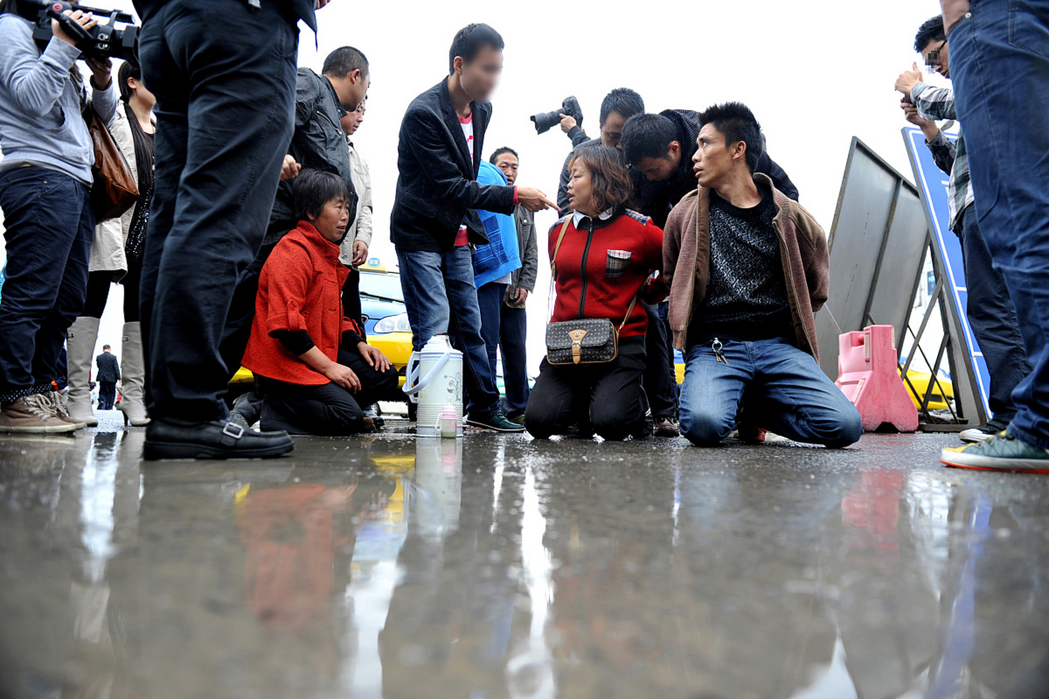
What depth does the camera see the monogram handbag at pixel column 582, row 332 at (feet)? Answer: 11.2
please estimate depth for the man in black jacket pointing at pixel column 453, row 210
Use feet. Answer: 12.2
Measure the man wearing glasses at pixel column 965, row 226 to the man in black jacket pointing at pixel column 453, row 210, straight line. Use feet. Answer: 6.4
